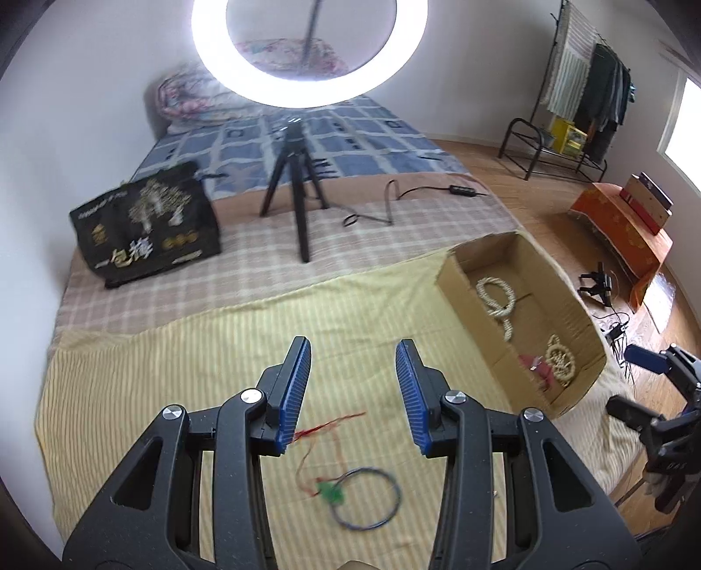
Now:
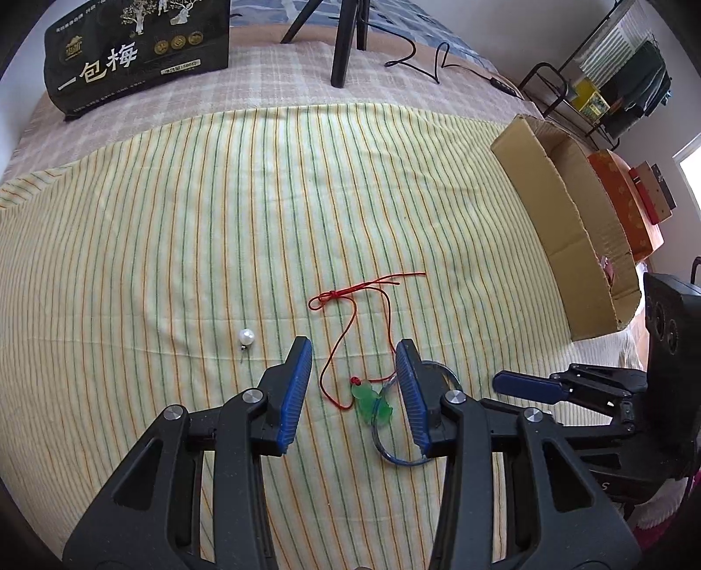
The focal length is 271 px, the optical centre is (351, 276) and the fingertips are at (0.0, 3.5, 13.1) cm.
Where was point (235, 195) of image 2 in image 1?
[241, 374]
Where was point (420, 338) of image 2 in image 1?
[362, 453]
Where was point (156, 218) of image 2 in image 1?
[195, 388]
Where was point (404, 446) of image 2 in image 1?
[356, 517]
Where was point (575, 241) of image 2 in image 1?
[504, 356]
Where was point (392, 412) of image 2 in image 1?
[344, 497]
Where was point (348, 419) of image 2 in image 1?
[317, 500]
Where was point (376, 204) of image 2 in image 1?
[329, 370]
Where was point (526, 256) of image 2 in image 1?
[463, 376]
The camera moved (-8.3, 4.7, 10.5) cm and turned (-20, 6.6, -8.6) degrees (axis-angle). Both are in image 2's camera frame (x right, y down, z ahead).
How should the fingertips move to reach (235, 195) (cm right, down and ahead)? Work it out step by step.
In image 1: (241, 374)
Lens distortion: too large to triangulate
Depth by eye: about 16.5 cm
Right of the camera: about -7.8 cm
Down from the camera: about -5.5 cm
From the fingertips = (right, down, depth) - fingertips = (-7.8, -5.5, 16.5) - (0.0, 3.5, 13.1) = (-7.8, -9.0, 3.4) cm
Between the fingers? no
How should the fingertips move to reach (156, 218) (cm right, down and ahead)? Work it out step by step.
In image 1: (195, 388)
Lens distortion: too large to triangulate
Depth by eye: about 14.4 cm
Right of the camera: about -13.1 cm
Down from the camera: about -3.9 cm
From the fingertips = (right, down, depth) - fingertips = (-13.1, -3.9, 14.4) - (0.0, 3.5, 13.1) = (-13.1, -7.4, 1.3) cm
Between the fingers? no
